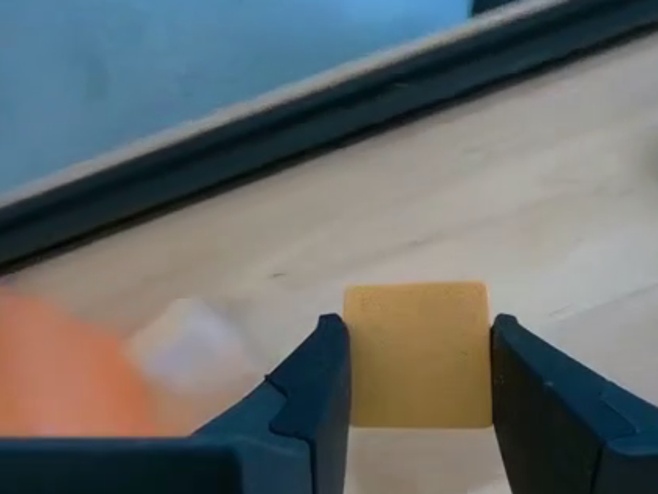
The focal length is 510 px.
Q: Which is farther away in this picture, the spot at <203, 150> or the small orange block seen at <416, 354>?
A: The spot at <203, 150> is the more distant one.
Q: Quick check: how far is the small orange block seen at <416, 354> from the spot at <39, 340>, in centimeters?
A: Roughly 12.0 cm.
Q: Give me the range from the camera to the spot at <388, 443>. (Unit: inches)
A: It's about 7.6 in away.
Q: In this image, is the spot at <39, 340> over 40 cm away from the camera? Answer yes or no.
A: no
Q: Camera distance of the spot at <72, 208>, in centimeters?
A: 22.2 cm from the camera.
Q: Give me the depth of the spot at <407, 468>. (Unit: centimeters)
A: 19.1 cm from the camera.
